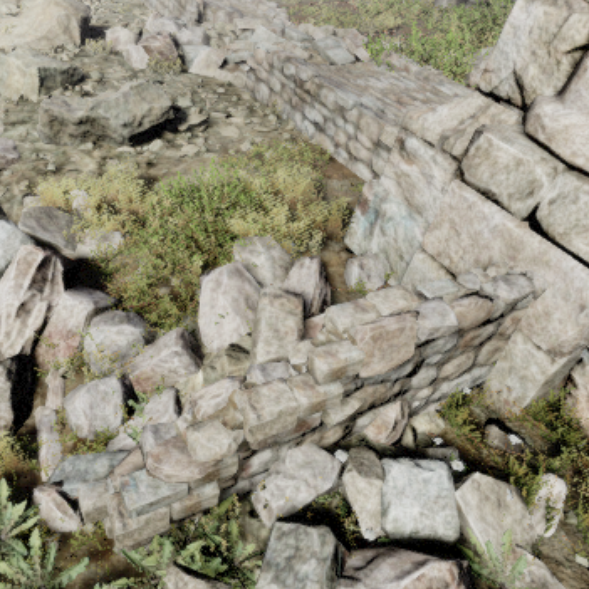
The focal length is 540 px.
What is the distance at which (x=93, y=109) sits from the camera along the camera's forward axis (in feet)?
14.7

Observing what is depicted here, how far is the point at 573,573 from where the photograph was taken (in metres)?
2.51

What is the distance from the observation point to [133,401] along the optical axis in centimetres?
284

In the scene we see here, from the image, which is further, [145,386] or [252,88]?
[252,88]

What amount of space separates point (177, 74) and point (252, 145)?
7.44 feet

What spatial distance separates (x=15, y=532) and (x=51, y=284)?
4.34 ft

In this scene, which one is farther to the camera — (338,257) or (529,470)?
(338,257)

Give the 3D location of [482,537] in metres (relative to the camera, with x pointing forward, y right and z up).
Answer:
(2.45, 0.74, -0.96)

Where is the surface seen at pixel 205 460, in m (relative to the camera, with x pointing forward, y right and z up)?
(2.12, -0.35, -0.62)

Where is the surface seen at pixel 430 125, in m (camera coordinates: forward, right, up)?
(3.33, 0.82, 1.07)

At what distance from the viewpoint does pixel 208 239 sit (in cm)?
361

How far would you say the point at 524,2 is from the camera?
9.88ft

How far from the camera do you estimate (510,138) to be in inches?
108

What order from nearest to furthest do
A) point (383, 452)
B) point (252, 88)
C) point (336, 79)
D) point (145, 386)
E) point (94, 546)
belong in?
point (94, 546) < point (383, 452) < point (145, 386) < point (336, 79) < point (252, 88)

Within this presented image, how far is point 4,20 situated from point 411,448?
821 cm

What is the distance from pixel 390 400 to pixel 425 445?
1.17 ft

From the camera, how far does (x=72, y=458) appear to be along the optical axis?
8.67 feet

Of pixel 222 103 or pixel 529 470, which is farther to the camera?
pixel 222 103

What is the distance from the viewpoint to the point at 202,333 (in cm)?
312

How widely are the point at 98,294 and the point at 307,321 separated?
1.35m

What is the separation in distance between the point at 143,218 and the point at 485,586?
310cm

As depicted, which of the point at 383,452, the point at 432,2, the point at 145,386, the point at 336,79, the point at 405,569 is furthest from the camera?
the point at 432,2

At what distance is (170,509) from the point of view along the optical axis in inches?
87.0
